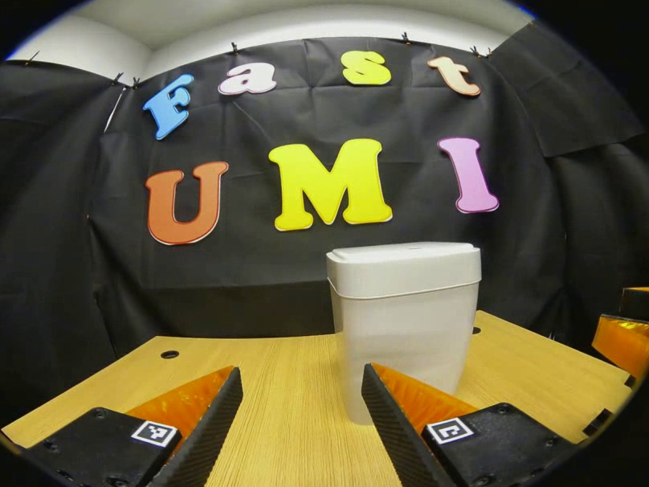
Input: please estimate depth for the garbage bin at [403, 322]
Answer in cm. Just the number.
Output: 24.8
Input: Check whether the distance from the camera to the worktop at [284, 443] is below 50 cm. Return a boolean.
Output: True
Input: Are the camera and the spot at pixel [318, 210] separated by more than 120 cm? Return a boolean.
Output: False
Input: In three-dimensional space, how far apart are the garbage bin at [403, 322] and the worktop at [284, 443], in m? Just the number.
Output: 0.231
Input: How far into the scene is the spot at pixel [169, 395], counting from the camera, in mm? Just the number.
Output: 86
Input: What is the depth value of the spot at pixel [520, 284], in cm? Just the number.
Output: 66.2
